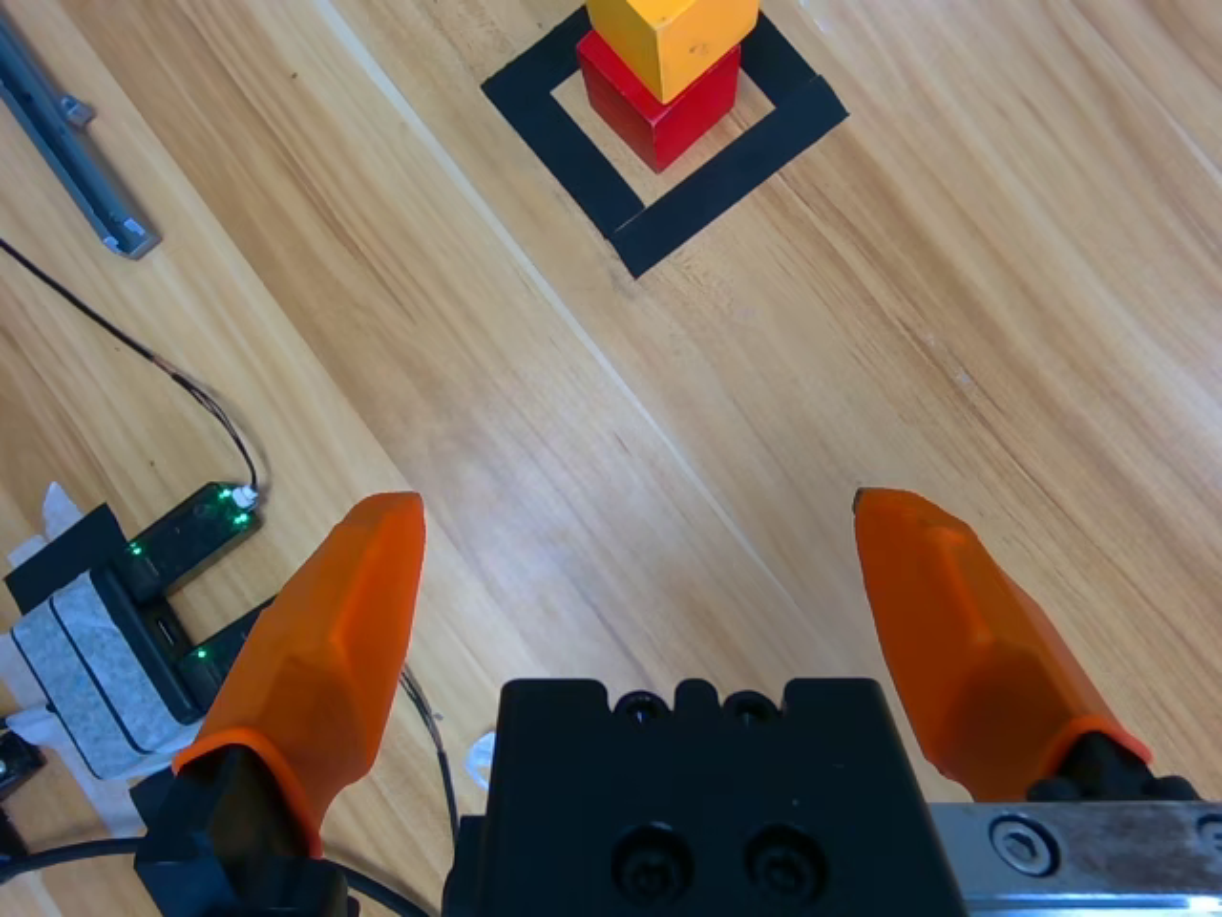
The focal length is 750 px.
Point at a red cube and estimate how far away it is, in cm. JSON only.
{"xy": [655, 128], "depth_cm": 25.3}
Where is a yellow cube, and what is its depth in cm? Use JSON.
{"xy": [669, 39], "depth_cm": 21.5}
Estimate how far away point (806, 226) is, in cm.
28.3
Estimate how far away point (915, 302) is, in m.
0.278
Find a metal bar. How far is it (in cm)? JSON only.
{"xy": [52, 115], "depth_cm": 29.9}
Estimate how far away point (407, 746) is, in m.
0.293
